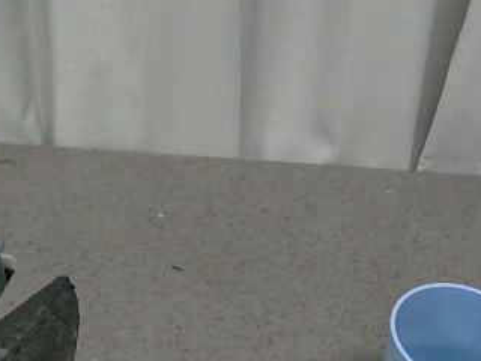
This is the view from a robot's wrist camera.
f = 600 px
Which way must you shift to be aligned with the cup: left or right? Right.
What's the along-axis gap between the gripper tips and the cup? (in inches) 7.6 inches.
